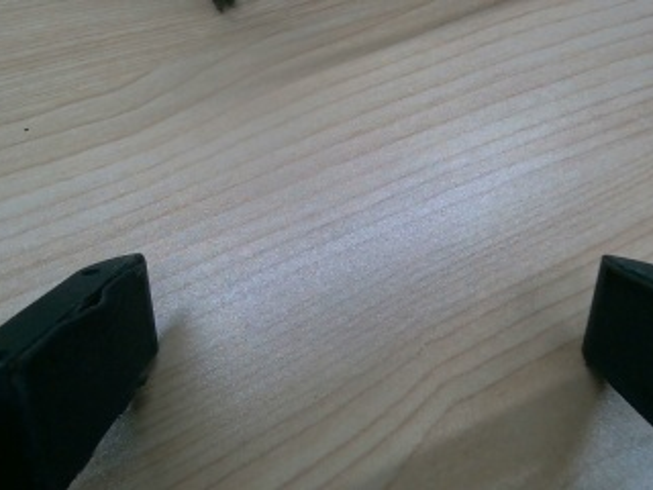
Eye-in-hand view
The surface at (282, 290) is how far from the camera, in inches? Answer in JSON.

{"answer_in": 4.0}

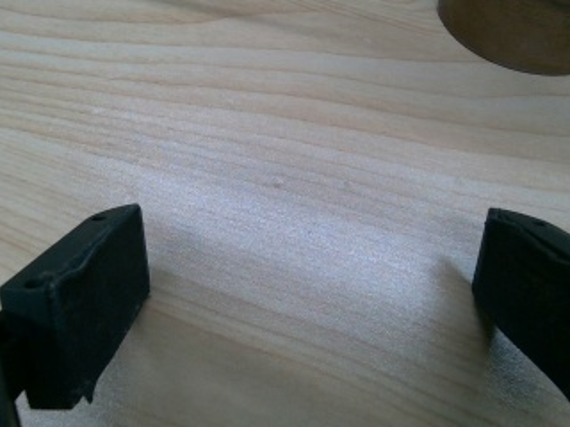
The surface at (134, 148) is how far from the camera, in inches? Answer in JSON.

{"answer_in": 4.6}

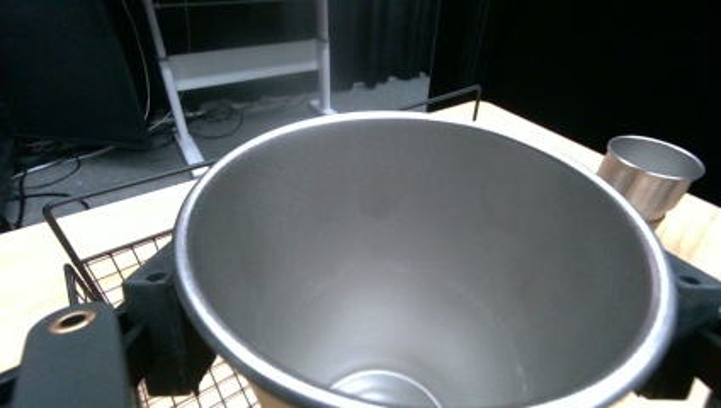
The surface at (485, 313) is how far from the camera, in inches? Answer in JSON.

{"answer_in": 4.0}

